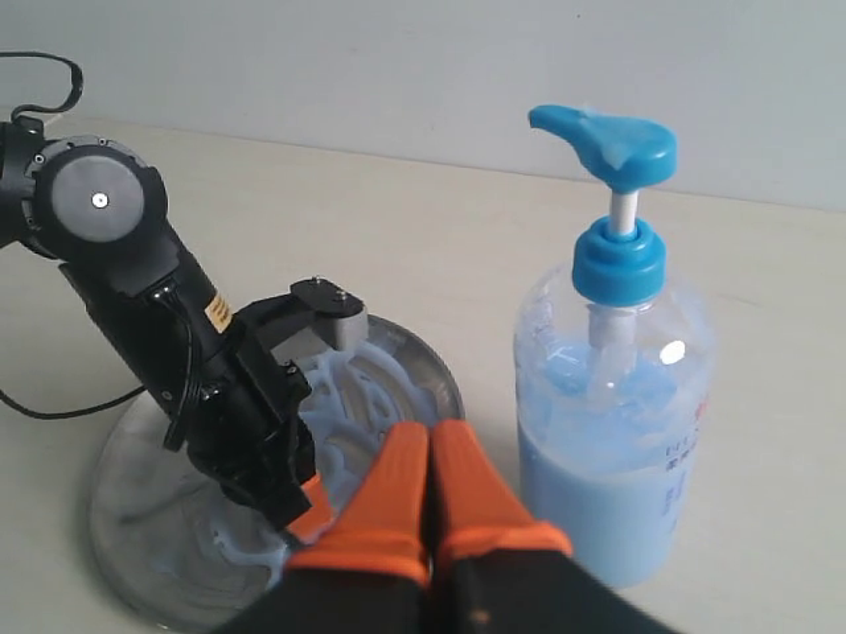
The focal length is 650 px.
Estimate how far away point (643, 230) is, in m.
0.250
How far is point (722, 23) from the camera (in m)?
0.514
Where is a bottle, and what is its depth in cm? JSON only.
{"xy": [612, 337], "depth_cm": 26.2}
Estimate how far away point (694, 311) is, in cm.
27.0
